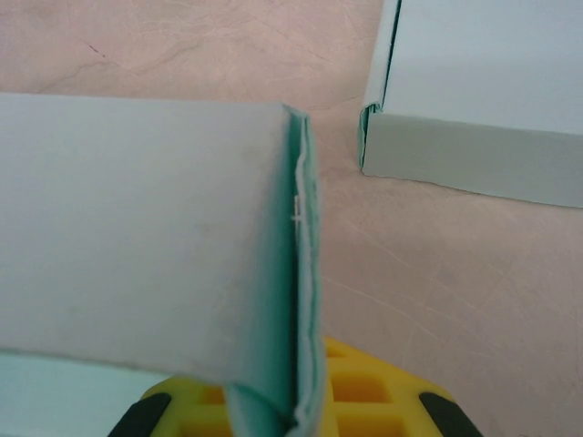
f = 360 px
The depth of the point at (495, 103) is 12.3 cm.
The depth of the point at (557, 74) is 12.5 cm.
The depth of the point at (145, 48) is 21.8 cm.
The depth of the point at (188, 390) is 6.4 cm.
The depth of the point at (224, 82) is 19.8 cm.
